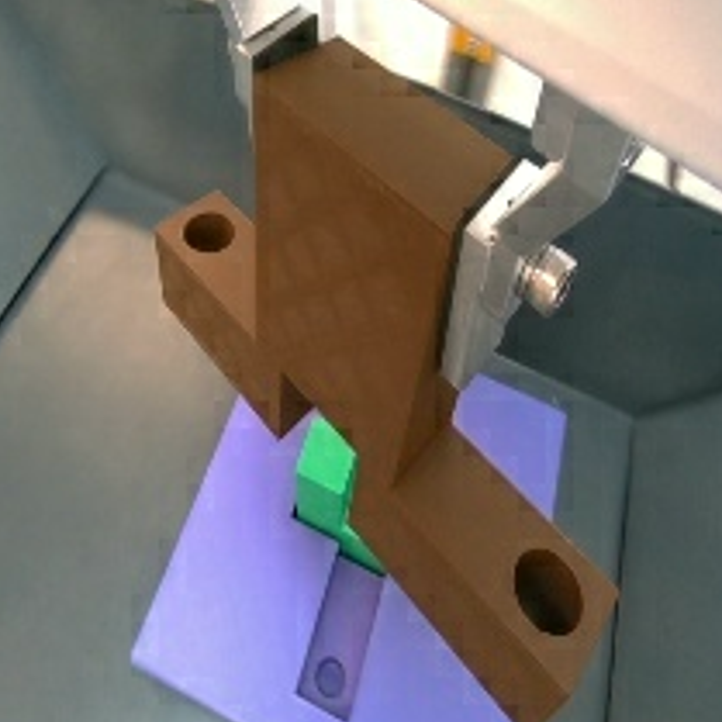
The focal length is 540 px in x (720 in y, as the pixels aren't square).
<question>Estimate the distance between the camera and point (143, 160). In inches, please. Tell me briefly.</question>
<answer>Around 20.3 inches.</answer>
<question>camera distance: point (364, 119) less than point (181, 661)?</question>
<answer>Yep</answer>
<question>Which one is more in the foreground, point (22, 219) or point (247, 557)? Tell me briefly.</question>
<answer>Point (247, 557).</answer>
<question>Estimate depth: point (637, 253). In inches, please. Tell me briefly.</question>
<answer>Somewhere near 15.8 inches.</answer>
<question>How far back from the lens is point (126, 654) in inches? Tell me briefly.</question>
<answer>I'd estimate 14.3 inches.</answer>
